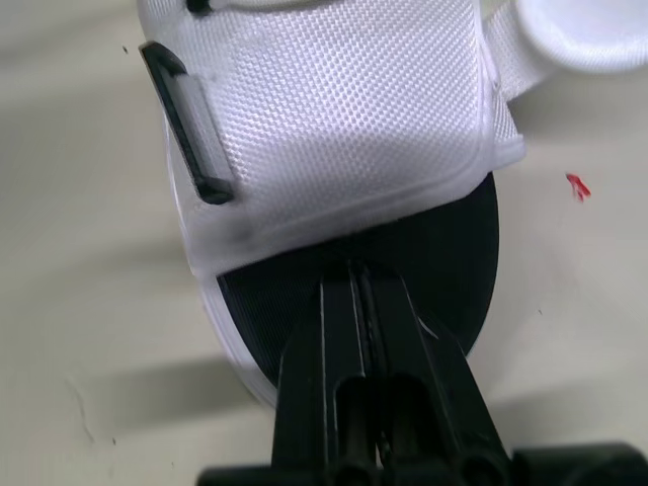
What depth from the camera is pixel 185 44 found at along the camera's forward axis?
3.48 inches

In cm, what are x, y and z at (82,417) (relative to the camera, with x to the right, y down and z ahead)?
(-6.2, 4.4, 9.9)

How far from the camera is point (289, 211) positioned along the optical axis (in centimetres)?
8.7

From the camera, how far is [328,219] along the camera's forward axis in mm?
89

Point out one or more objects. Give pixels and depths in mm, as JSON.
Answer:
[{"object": "black footbed", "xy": [456, 252], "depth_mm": 104}]

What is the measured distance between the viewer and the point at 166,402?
0.103 meters

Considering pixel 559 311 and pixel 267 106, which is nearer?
pixel 267 106

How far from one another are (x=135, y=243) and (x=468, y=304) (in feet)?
0.306

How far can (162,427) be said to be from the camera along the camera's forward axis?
102 mm

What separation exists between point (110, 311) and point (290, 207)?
61 mm

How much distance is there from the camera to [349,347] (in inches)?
2.54

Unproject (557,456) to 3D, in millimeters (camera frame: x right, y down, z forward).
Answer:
(30, 28, 52)

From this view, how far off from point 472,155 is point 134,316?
9.7cm

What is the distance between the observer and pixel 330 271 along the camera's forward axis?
0.088 m

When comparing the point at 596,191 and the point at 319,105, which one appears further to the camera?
the point at 596,191

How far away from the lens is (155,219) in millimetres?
115

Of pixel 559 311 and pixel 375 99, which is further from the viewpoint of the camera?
pixel 559 311

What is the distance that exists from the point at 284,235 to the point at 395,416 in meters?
0.044
